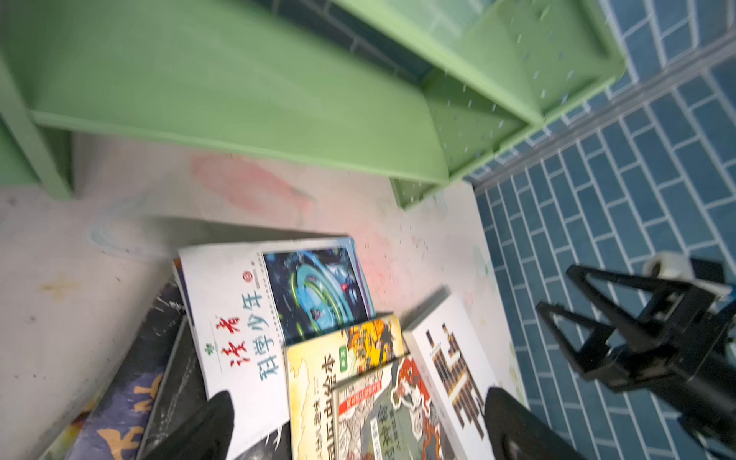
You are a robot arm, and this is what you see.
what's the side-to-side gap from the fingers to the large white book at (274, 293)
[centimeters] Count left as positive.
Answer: 10.0
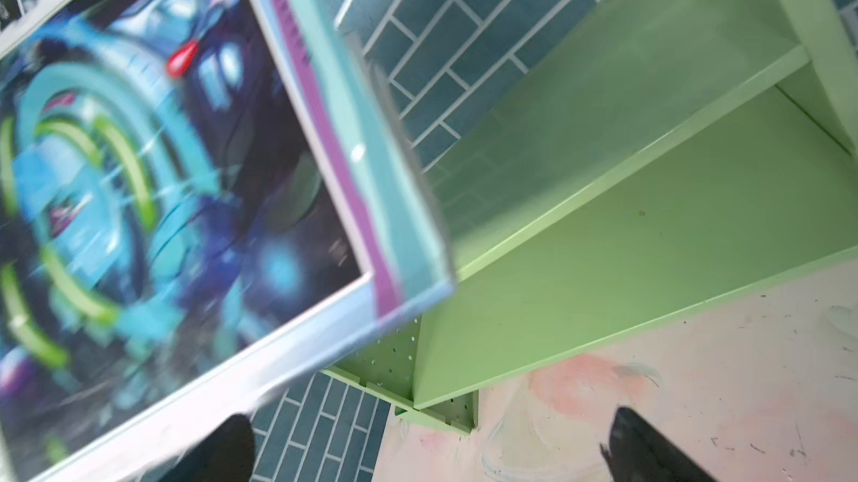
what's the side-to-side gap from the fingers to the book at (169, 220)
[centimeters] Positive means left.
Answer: 9.7
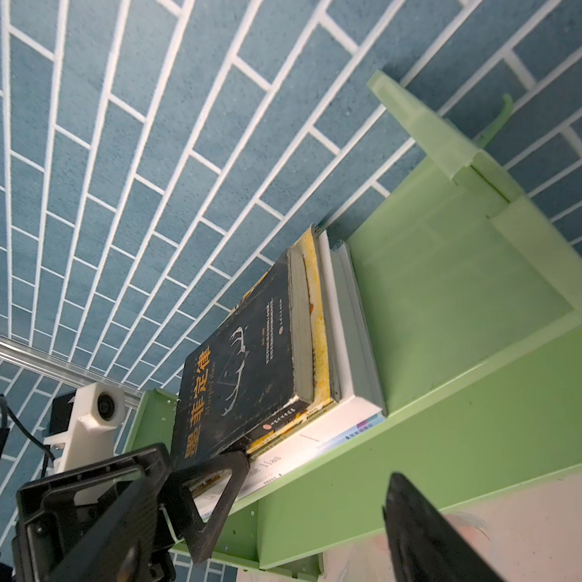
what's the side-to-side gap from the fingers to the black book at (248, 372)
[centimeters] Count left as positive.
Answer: 1.3
